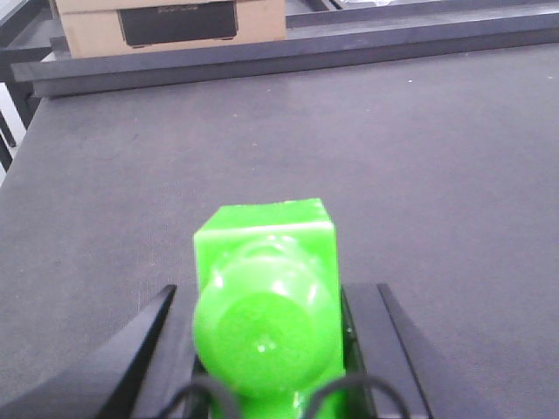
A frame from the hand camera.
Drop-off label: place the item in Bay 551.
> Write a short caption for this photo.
Gripper with a green object above a dark grey surface
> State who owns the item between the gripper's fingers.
I can't tell who owns it from the photo.
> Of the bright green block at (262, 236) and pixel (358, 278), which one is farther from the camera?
pixel (358, 278)
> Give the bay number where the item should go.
Bay 551
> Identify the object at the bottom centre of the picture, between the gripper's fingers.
It is a shiny, bright green block-like object with a rounded front.
